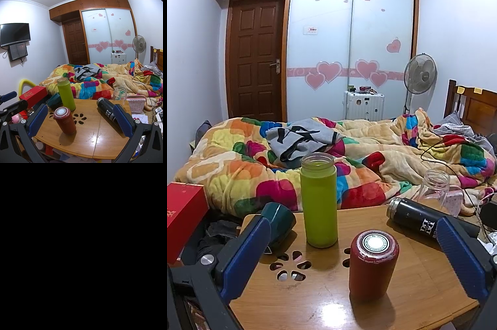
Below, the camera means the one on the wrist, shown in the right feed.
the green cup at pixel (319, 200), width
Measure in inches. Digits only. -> 2.4
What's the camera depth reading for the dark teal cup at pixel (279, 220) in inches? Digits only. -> 14.0
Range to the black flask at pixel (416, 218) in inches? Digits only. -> 15.8
